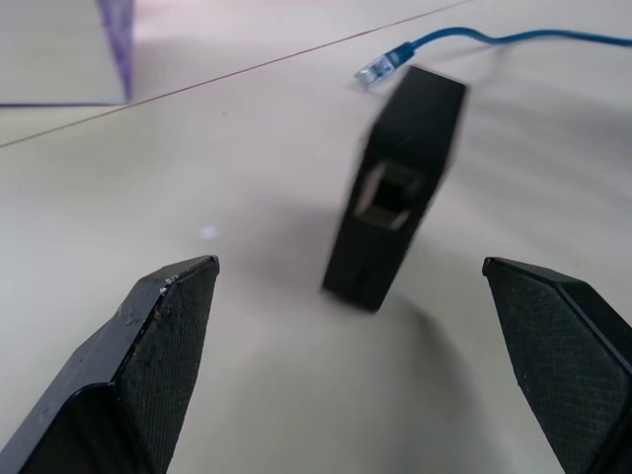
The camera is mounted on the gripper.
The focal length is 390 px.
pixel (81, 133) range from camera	18cm.
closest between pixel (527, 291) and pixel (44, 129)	Pixel (527, 291).
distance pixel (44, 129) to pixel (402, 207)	17cm.
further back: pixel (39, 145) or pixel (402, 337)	Pixel (39, 145).
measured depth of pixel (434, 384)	10cm.
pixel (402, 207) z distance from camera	9cm.
